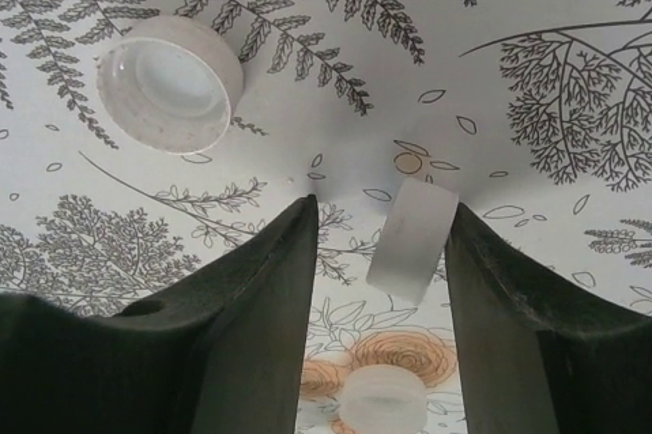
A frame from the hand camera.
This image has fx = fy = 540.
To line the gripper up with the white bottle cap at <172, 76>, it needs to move 5.0 cm to the left.
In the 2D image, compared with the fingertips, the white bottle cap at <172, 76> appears higher.
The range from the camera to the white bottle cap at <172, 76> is 12.8 cm.
